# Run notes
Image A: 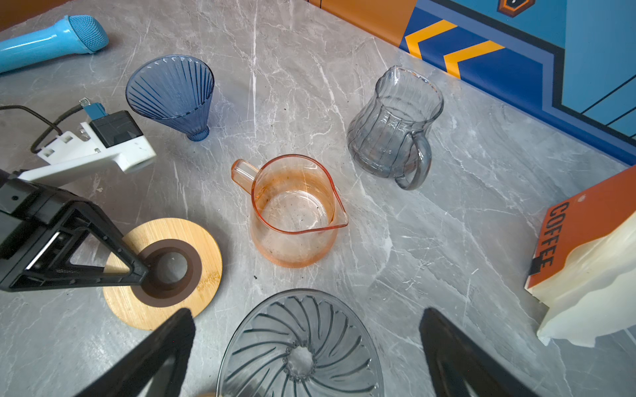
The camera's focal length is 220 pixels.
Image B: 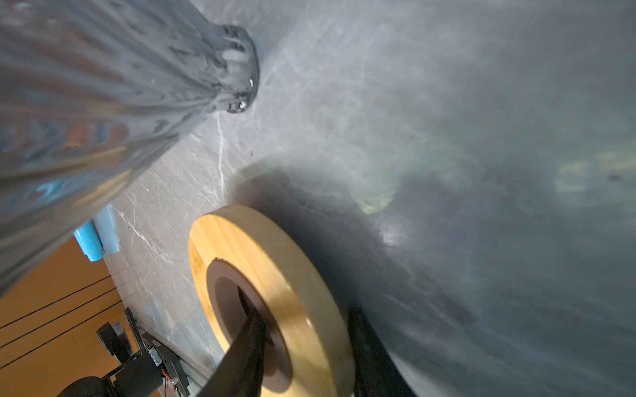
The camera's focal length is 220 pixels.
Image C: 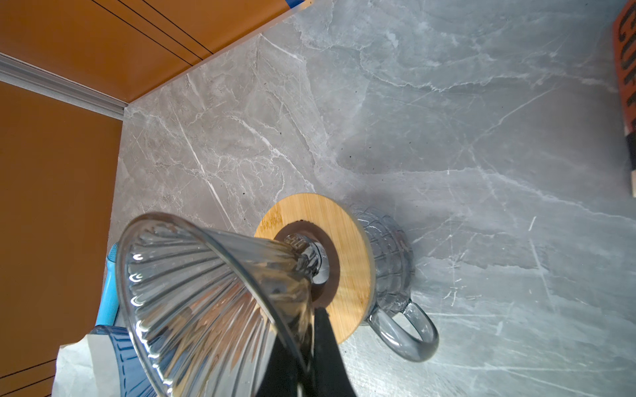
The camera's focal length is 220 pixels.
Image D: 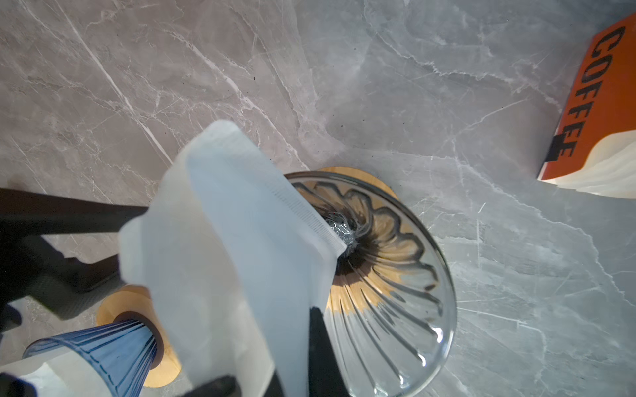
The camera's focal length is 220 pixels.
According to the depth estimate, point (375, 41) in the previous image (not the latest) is 26.7 cm from the camera.
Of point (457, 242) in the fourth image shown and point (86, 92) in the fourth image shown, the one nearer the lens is point (457, 242) in the fourth image shown.
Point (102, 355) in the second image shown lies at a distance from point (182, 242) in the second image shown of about 68.2 cm.
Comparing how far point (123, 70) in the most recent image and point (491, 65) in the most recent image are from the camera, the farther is point (123, 70) in the most recent image.
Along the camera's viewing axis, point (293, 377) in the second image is 8.1 cm out.
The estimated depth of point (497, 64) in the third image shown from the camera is 20.3 cm.
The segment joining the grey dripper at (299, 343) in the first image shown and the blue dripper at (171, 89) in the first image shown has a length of 31.2 cm.
